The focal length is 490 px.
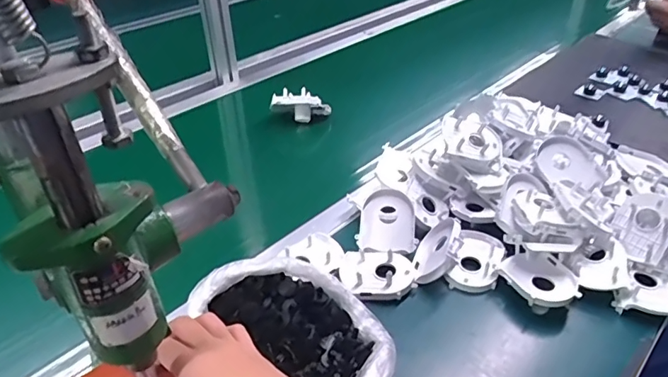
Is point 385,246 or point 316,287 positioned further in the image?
point 385,246

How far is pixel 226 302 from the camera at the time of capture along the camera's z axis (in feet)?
1.603

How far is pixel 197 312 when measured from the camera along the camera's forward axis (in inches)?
18.43

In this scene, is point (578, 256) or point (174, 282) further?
point (174, 282)

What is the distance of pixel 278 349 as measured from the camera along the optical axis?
0.468 metres

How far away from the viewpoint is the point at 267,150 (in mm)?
1066

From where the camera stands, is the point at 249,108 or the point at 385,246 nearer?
the point at 385,246

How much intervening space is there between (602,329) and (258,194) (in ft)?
2.541

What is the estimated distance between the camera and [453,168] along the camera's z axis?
641 millimetres

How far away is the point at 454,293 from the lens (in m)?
0.549

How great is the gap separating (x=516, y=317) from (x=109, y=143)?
0.447m

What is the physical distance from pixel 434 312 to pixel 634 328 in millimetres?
199

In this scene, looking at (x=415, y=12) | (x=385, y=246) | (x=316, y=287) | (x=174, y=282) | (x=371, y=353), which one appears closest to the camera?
(x=371, y=353)

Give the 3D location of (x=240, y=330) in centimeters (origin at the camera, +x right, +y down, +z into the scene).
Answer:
(-7.8, 11.8, 40.7)

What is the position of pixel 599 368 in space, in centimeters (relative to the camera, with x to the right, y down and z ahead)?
(25.6, 17.3, 47.0)

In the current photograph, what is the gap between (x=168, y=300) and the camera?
106.9 cm

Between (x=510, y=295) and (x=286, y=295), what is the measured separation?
0.242 metres

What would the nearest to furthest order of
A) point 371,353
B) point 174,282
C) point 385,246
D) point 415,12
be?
point 371,353, point 385,246, point 174,282, point 415,12

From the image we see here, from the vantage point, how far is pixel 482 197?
0.621 meters

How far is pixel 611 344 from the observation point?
1.608 feet

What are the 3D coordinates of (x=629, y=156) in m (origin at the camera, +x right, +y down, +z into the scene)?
(0.406, -0.044, 0.672)

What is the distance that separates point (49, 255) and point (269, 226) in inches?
36.32

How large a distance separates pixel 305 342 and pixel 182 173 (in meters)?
0.226
